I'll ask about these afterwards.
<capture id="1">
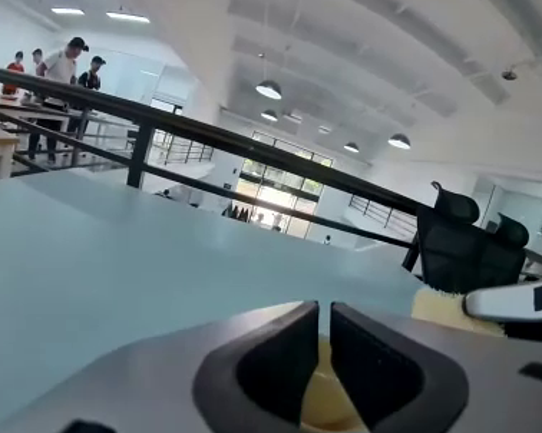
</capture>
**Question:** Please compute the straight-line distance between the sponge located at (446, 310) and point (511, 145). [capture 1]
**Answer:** They're about 5.0 meters apart.

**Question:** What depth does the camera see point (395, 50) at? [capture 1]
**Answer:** Its depth is about 2.8 meters.

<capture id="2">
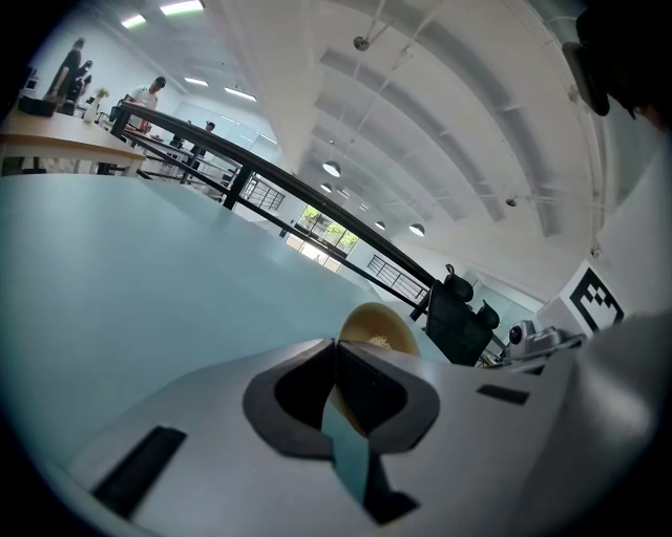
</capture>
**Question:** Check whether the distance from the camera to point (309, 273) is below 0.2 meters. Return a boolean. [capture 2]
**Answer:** False

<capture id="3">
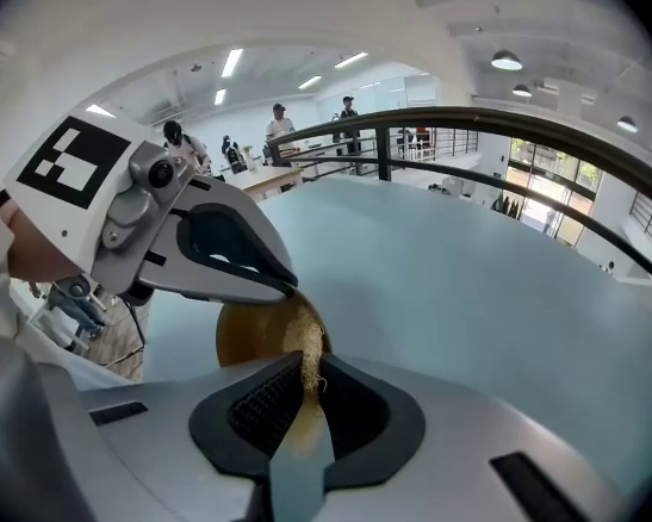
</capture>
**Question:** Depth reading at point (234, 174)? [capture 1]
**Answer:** That's 7.1 meters.

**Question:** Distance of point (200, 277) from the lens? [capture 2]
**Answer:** 0.2 meters or so.

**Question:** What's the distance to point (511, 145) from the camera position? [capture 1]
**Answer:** 2.3 meters or so.

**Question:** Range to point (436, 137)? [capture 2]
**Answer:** It's about 2.4 meters away.

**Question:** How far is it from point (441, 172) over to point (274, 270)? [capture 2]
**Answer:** Somewhere around 4.5 meters.

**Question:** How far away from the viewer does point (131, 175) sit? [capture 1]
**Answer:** Point (131, 175) sits about 0.9 meters away.

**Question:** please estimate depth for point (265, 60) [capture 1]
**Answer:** Somewhere near 4.6 meters.

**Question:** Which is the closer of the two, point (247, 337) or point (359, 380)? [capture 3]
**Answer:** Point (359, 380) sits closer.

